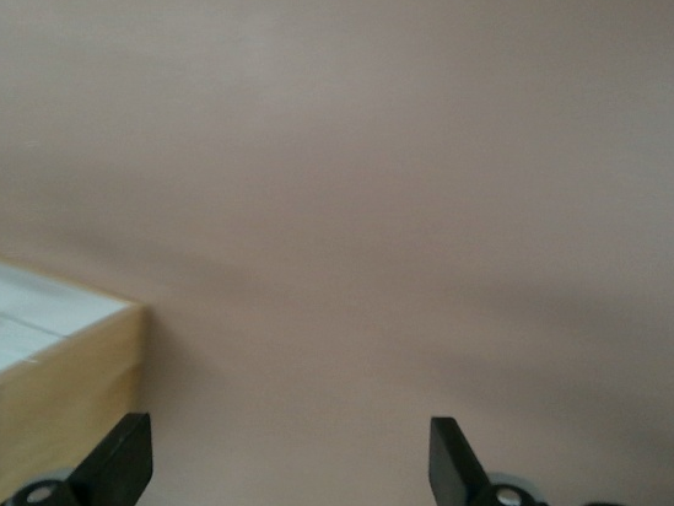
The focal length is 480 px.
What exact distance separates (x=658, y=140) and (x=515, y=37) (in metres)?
0.148

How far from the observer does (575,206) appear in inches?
16.70

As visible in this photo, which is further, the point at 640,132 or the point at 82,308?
the point at 82,308

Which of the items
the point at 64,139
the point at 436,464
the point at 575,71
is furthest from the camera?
the point at 64,139

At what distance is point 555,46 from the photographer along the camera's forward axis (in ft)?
1.311

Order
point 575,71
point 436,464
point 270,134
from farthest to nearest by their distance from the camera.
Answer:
point 270,134
point 575,71
point 436,464

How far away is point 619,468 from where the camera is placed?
0.468m

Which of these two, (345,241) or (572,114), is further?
(345,241)

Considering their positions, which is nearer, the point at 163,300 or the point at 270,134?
the point at 270,134

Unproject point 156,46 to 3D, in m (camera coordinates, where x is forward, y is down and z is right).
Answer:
(0.468, -0.207, -0.180)

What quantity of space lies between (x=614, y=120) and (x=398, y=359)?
0.292 meters

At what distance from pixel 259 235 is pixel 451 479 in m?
0.391

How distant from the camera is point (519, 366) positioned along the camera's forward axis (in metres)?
0.465

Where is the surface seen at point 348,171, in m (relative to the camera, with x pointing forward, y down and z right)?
(0.457, -0.078, 0.010)

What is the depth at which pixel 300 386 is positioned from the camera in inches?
20.38

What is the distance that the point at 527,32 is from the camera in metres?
0.401

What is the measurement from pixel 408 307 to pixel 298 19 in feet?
0.960

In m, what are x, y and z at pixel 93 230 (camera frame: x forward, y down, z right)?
(0.528, -0.026, -0.275)

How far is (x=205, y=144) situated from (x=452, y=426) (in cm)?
41.2

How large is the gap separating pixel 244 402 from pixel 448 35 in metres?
0.430

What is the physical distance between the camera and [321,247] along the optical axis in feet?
1.571

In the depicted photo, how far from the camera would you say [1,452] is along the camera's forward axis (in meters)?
0.372

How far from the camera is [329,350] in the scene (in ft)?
1.645
